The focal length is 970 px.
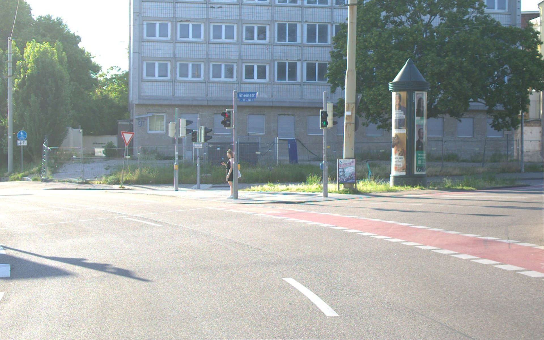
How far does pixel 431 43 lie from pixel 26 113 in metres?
30.4

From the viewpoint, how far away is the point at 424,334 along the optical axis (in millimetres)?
8201

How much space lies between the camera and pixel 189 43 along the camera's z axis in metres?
67.1

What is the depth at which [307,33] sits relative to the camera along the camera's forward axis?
68.6 meters

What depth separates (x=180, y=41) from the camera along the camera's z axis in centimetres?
6705

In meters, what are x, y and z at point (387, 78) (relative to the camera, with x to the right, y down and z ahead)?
(6.53, -4.86, 54.13)

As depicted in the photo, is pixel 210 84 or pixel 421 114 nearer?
pixel 421 114

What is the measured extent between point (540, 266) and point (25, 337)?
23.5 ft

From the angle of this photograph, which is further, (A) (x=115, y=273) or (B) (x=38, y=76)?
(B) (x=38, y=76)

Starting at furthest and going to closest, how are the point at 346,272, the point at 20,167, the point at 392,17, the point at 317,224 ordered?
the point at 20,167
the point at 392,17
the point at 317,224
the point at 346,272

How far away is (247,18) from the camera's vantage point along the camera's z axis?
2667 inches

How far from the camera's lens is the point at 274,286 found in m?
11.3

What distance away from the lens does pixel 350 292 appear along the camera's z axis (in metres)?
10.7

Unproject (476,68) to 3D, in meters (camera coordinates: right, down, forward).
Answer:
(10.66, -5.06, 50.19)

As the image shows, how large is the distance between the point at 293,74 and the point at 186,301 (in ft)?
193

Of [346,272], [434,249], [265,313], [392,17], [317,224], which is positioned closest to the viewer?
[265,313]

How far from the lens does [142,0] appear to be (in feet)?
217

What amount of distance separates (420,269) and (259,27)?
5656 centimetres

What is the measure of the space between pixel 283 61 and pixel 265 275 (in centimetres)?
5680

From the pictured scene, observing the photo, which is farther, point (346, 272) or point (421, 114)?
point (421, 114)

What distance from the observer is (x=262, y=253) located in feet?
48.2

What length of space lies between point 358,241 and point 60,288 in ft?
21.5

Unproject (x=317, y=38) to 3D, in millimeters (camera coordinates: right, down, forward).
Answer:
(3697, -9901, 75338)
